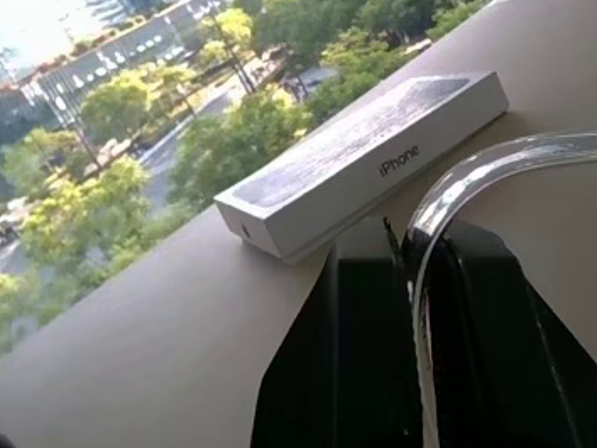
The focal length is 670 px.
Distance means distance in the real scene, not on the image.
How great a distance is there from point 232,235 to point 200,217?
0.246ft

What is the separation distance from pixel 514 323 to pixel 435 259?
1.7cm

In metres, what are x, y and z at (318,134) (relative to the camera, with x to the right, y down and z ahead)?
(0.016, -0.063, 0.459)

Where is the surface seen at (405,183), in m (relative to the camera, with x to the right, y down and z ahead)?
(0.063, -0.024, 0.383)

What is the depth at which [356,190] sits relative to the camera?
15.05 inches

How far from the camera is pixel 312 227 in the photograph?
14.86 inches

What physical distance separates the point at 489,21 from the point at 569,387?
0.650 metres

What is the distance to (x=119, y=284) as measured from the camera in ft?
1.584

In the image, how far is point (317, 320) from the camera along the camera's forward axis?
0.236 feet

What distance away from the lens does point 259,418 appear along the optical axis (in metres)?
0.067

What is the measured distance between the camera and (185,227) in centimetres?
51.2

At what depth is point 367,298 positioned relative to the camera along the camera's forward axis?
0.072 meters

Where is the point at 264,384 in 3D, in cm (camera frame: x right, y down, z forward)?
(-0.3, 1.6, 7.0)

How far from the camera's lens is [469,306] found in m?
0.071

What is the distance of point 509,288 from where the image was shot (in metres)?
0.073
